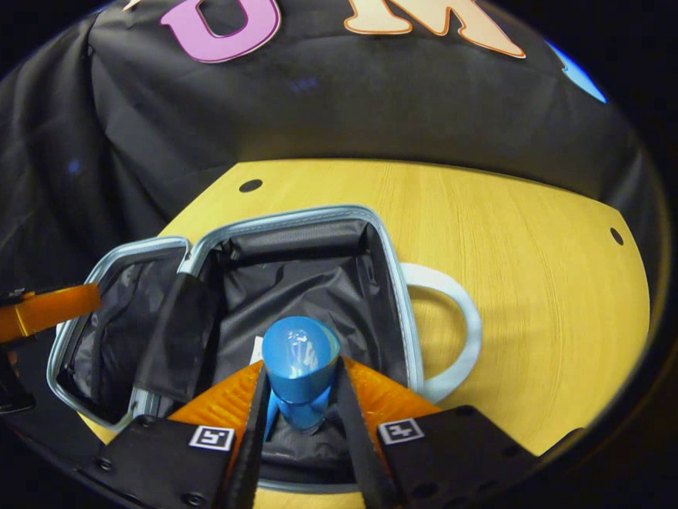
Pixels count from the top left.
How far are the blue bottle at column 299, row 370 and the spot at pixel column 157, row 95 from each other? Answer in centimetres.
Roughly 71.5 cm in a straight line.

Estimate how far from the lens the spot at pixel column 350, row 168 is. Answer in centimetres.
Depth: 51.4 cm.

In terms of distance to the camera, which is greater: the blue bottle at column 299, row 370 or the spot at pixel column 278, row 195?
That would be the spot at pixel column 278, row 195.

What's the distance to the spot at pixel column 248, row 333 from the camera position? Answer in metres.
The depth is 0.260 m.

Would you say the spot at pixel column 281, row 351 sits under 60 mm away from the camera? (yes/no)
No

